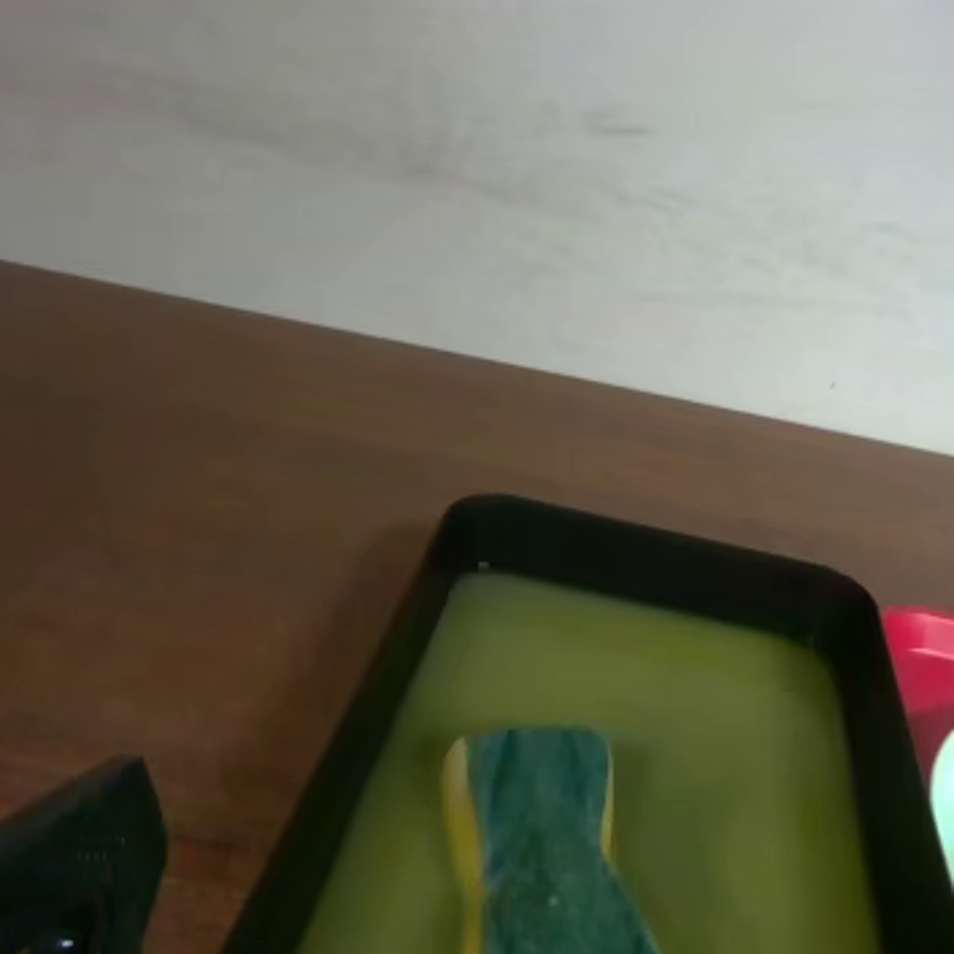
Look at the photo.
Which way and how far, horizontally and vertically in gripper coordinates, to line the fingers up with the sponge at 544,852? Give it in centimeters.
1.7 cm to the left, then 14.4 cm down
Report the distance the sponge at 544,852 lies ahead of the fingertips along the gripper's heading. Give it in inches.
4.7 in
